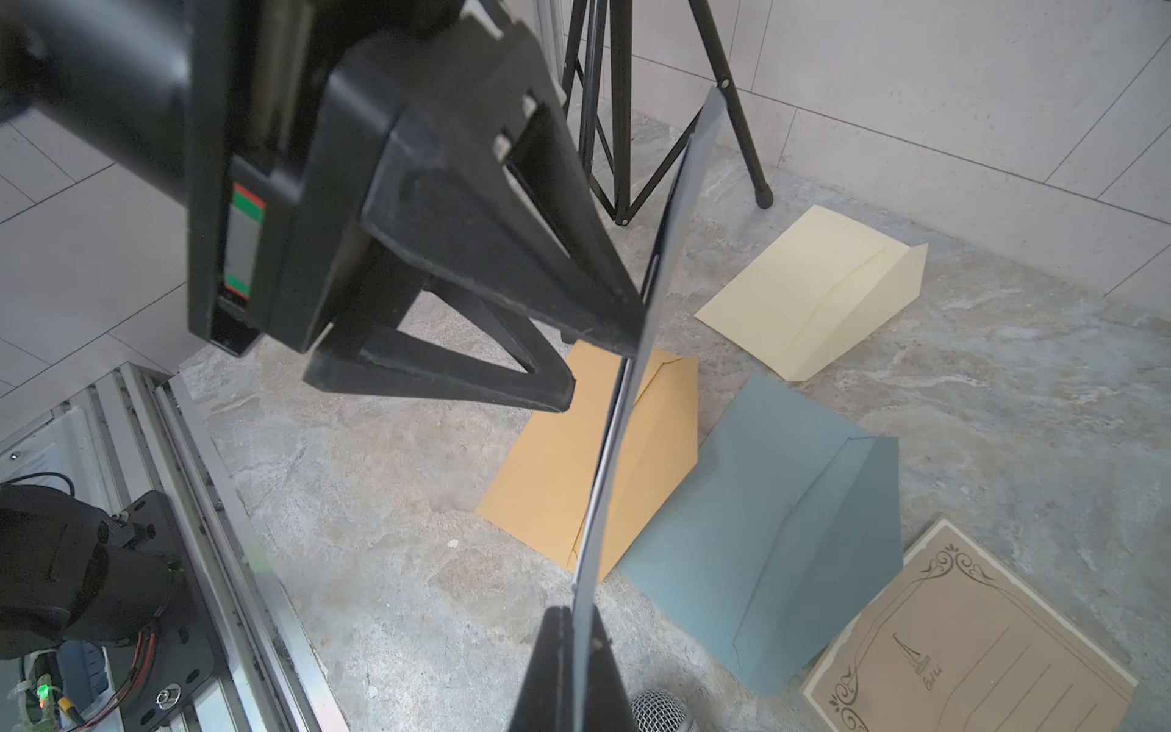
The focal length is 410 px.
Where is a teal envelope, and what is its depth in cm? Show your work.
Pixel: (770, 547)
Endpoints: (703, 645), (858, 426)
Size in the image = sqrt((858 - 703)^2 + (645 - 426)^2) = 268 px
True size ≈ 22.0 cm
Depth = focal length * true size / size in the image = 410 * 22.0 / 268 = 33.7 cm
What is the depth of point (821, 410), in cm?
37.1
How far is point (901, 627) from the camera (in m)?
0.29
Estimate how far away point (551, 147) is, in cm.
11.1
